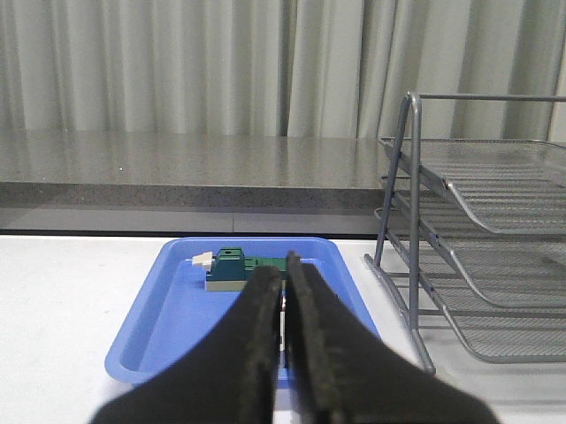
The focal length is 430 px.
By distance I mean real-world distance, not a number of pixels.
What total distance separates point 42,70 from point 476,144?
116.0 centimetres

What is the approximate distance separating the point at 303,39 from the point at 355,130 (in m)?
0.305

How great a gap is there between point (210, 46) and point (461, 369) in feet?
3.501

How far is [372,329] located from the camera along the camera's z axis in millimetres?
462

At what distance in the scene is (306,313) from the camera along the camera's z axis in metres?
0.091

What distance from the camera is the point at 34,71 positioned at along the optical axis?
1226 mm

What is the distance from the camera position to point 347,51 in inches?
48.22

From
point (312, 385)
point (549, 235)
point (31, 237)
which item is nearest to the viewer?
point (312, 385)

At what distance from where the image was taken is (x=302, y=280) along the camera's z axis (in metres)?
0.108

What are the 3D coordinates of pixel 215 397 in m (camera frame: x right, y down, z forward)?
(-0.010, 0.029, 0.062)

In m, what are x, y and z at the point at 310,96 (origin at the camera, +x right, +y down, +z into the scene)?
(0.081, -0.285, 1.291)

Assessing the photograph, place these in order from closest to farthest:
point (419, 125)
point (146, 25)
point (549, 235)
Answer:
point (549, 235) < point (419, 125) < point (146, 25)

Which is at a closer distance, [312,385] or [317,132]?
[312,385]

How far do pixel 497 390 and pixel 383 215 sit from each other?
0.850 ft

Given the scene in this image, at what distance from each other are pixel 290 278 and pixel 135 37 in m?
1.257

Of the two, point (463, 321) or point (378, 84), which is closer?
point (463, 321)

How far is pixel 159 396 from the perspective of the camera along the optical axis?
6.2cm

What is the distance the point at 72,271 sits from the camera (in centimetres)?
62.1

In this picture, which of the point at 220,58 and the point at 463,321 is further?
the point at 220,58

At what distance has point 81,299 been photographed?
1.810 feet

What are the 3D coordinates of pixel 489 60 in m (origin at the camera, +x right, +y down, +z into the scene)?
(0.597, -0.383, 1.269)

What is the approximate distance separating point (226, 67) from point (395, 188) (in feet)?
2.570

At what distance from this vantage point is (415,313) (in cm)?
47.6
